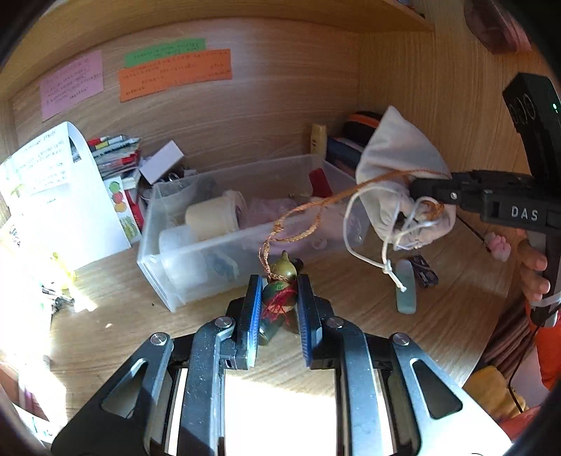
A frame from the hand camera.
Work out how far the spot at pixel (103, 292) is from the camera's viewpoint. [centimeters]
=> Around 21.0 cm.
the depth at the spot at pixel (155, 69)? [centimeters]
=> It's roughly 24.9 cm from the lens.
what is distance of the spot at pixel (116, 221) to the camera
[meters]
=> 0.250 m, roughly.
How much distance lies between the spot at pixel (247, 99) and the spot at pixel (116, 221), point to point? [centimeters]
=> 32.0 cm
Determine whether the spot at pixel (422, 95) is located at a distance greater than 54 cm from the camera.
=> no
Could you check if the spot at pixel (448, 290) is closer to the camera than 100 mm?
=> no
